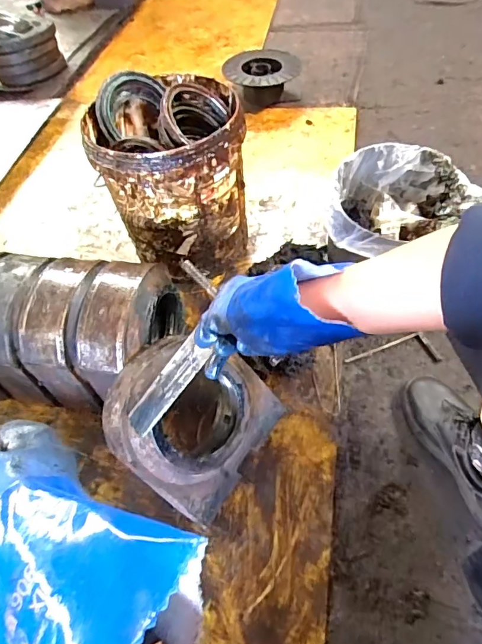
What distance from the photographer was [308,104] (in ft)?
4.986

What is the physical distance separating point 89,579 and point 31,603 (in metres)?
0.029

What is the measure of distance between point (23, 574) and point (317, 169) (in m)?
1.222

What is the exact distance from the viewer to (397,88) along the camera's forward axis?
62.03 inches

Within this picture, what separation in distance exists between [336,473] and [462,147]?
1089 millimetres

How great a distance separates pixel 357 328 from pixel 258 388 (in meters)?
0.366

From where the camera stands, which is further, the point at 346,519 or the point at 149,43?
the point at 149,43

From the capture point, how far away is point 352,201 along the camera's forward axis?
1.024 metres

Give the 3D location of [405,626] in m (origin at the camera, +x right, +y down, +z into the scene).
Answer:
(0.229, 0.422, 0.619)

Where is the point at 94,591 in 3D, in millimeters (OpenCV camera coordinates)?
(-62, 114, 194)

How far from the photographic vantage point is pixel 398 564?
26.07 inches

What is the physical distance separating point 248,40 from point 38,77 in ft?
3.003

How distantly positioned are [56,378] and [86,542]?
1.934ft

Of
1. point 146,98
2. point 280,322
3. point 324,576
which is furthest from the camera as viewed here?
point 146,98

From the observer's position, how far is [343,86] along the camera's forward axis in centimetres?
157.4

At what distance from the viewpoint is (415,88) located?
1.557m

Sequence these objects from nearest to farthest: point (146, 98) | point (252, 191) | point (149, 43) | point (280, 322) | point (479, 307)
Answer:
point (479, 307)
point (280, 322)
point (146, 98)
point (252, 191)
point (149, 43)

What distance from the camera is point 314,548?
0.685 m

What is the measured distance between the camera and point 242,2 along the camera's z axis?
2.189 metres

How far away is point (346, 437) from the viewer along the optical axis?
2.578 feet

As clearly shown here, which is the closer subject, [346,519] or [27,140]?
[346,519]

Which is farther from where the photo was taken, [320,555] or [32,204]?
[32,204]

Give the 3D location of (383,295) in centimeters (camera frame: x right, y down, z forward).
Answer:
(12.1, -2.3, 36.9)
